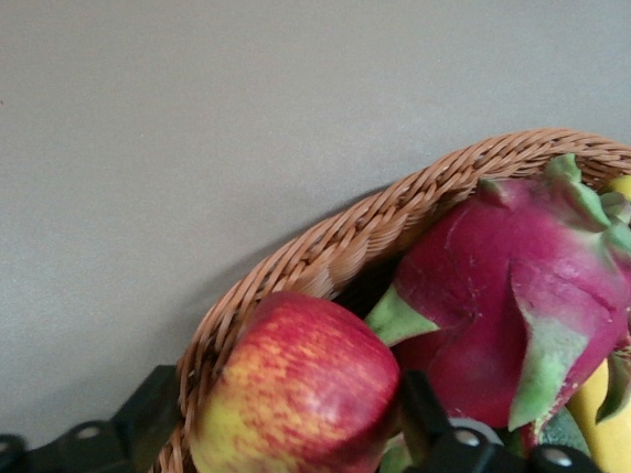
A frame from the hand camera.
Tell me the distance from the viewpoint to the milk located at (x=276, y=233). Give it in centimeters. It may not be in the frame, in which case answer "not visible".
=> not visible
Does this frame include the small red-and-yellow apple?
=> yes
Tell me: the spot at pixel (x=59, y=169) or the spot at pixel (x=305, y=391), which is nearer the camera?
=> the spot at pixel (x=305, y=391)
